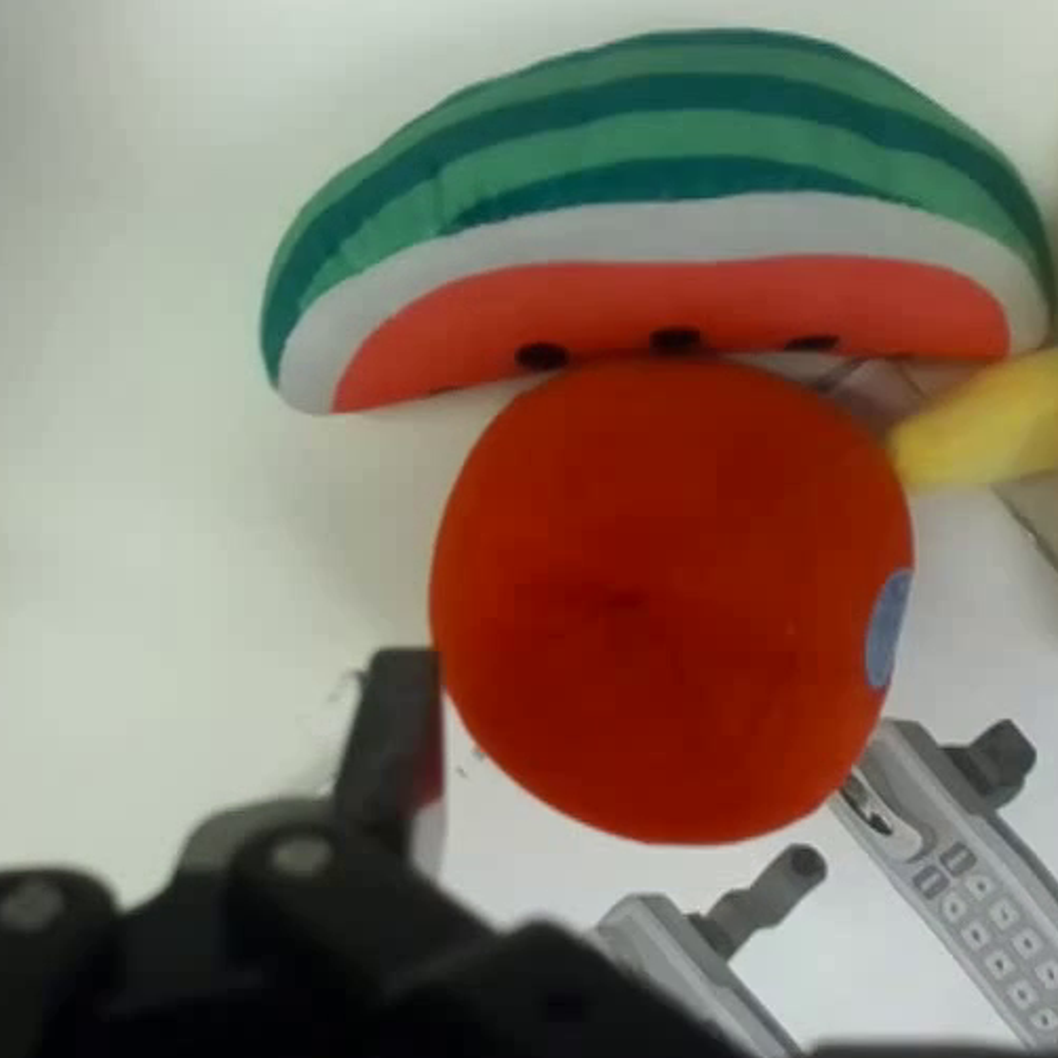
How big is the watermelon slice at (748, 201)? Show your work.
Real span ≈ 11.9 cm
Edge pixels: (284, 238), (1017, 181)
Span in pixels = √((1017 − 284)² + (238 − 181)²) = 735 px
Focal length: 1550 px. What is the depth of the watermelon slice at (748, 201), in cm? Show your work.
Distance from the camera = focal length × real span / span in pixels = 1550 × 11.9 / 735 = 25.1 cm
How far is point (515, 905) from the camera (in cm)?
32.3
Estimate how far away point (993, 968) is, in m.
0.320
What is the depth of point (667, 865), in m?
0.318
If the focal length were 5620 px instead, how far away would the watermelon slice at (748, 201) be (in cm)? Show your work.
Distance from the camera = focal length × real span / span in pixels = 5620 × 11.9 / 735 = 91.0 cm
